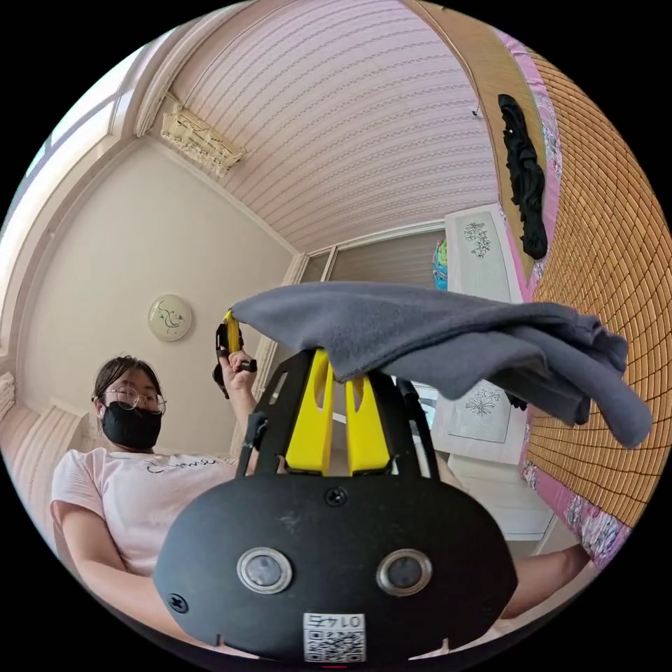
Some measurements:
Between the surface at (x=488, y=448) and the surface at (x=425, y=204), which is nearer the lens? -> the surface at (x=488, y=448)
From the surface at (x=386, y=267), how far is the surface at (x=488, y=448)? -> around 5.1 feet
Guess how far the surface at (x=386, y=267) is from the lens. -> around 5.4 feet
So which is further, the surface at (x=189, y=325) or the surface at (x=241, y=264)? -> the surface at (x=241, y=264)
